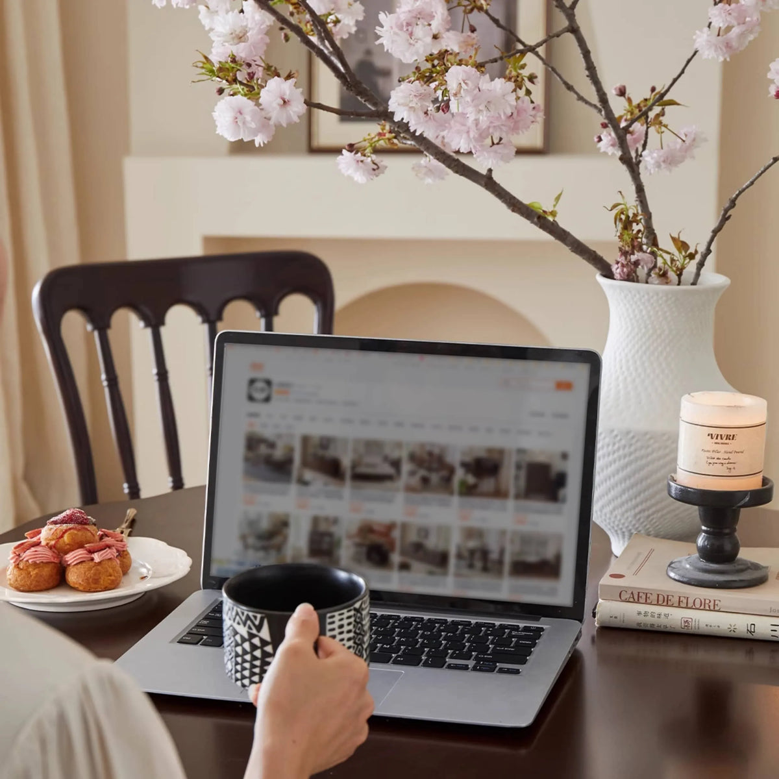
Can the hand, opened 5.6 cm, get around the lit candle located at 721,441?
Nope.

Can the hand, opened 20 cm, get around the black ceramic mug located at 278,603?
Yep.

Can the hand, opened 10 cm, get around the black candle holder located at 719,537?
Yep.

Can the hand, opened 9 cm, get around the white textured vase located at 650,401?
Nope.

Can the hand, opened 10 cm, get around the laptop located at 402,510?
Nope.

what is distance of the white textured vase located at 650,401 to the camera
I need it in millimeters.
About 1488 mm.

